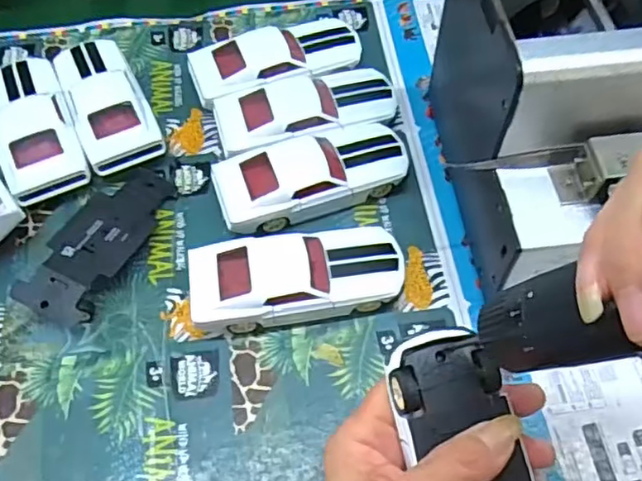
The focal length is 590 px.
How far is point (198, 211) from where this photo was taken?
413 millimetres

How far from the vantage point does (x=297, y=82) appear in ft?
1.384

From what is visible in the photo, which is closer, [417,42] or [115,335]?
[115,335]

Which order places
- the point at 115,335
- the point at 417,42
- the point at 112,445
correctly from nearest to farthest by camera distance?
the point at 112,445, the point at 115,335, the point at 417,42

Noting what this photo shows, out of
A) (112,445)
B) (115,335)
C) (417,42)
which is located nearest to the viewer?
(112,445)

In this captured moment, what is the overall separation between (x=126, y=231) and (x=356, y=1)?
286 millimetres

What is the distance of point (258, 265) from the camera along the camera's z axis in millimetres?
349

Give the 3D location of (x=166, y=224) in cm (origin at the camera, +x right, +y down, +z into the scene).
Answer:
(-10.5, -1.1, 40.2)

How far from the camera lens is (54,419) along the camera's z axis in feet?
1.122

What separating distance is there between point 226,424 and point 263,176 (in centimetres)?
15.6

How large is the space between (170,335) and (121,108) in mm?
169

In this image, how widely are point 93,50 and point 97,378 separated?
25.6 centimetres

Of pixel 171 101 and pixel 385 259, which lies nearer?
pixel 385 259

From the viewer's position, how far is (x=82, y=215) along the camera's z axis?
390 mm

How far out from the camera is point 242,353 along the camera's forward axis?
35.9 cm

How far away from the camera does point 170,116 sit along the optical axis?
45.5 centimetres

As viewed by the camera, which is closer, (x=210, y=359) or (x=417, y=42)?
(x=210, y=359)

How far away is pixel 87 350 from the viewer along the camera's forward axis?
363 millimetres

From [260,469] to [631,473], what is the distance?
201 millimetres

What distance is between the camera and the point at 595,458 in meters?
0.324

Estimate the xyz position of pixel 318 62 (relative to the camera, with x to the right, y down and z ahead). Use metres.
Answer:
(-0.002, -0.135, 0.449)

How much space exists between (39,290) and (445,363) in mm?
242

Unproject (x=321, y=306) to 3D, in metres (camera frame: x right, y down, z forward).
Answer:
(0.000, 0.039, 0.351)
